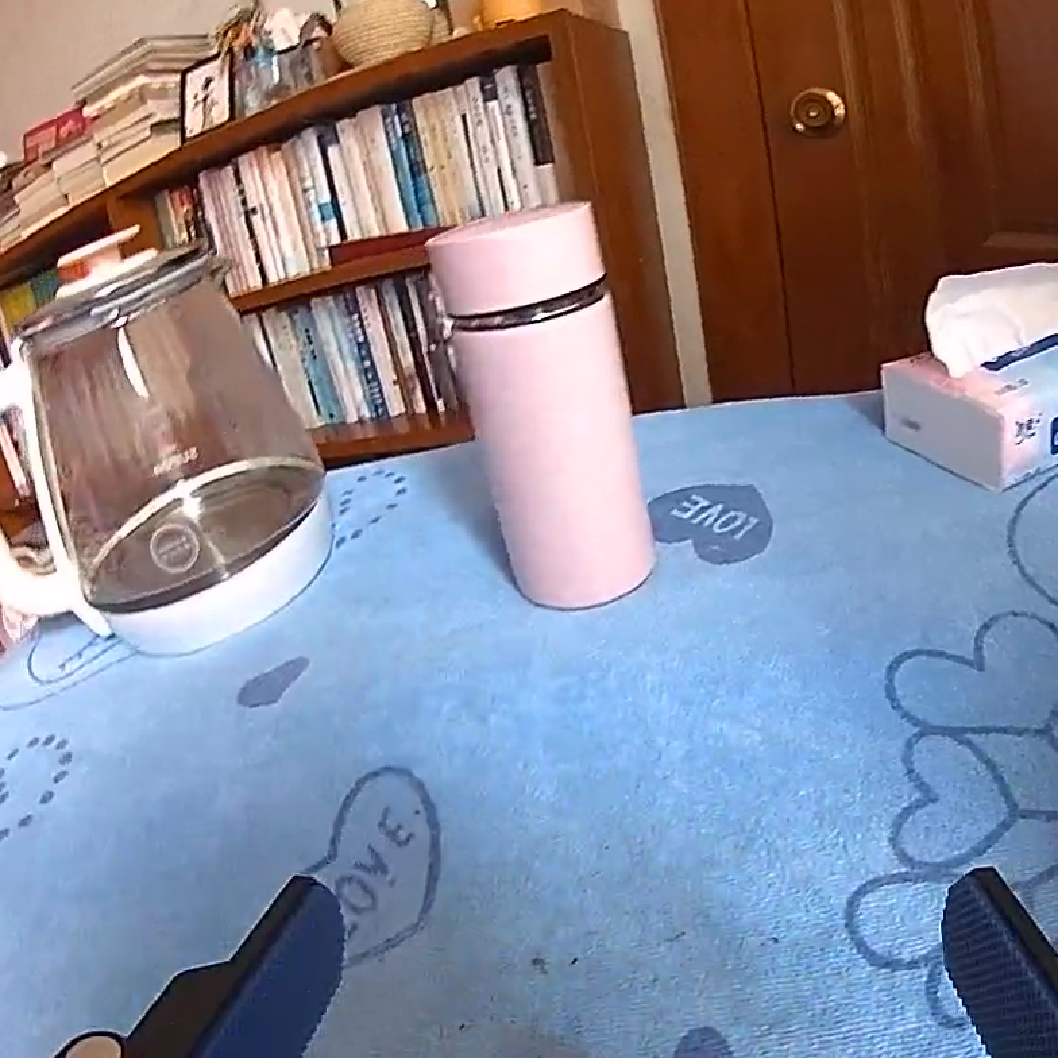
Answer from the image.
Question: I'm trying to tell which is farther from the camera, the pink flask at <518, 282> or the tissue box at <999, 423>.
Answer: The tissue box is further away.

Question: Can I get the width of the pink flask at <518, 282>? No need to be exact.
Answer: 0.06 metres wide.

